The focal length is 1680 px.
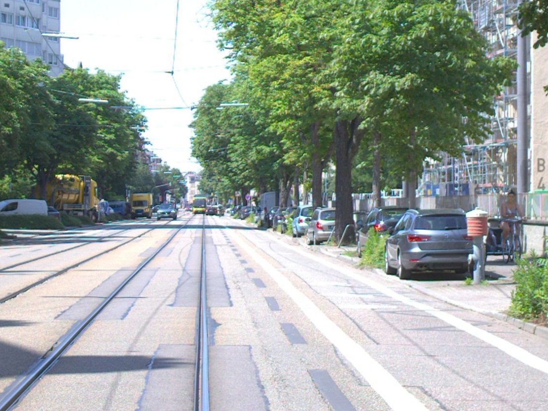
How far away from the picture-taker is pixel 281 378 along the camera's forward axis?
1455 cm

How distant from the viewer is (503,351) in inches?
701

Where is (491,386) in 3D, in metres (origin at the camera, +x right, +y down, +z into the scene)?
(1.84, 1.52, 14.28)

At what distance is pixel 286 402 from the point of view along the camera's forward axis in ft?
41.8

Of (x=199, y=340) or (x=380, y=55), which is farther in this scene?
(x=380, y=55)

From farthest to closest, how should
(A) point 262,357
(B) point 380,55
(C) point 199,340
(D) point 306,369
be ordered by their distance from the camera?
1. (B) point 380,55
2. (C) point 199,340
3. (A) point 262,357
4. (D) point 306,369

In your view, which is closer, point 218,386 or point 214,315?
point 218,386

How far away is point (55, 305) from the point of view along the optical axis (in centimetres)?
2331

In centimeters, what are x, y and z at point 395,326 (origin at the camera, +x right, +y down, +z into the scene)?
(147, 146, 2045)

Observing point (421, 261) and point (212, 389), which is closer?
point (212, 389)

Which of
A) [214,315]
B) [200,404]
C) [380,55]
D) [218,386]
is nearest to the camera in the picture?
[200,404]

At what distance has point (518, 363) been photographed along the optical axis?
16662 mm

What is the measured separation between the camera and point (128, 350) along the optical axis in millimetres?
16937

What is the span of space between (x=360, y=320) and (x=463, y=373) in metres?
6.02

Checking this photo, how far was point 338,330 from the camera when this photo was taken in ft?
64.6

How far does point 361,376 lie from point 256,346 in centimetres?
285

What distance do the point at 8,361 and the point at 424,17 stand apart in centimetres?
2563

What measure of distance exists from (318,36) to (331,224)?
16.0m

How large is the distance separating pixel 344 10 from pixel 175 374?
115ft

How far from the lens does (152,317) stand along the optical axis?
69.9 ft

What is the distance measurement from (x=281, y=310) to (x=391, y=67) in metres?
17.8

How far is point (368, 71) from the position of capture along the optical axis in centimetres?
4038

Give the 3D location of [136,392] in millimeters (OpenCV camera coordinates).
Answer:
(-1087, 1467, 13293)
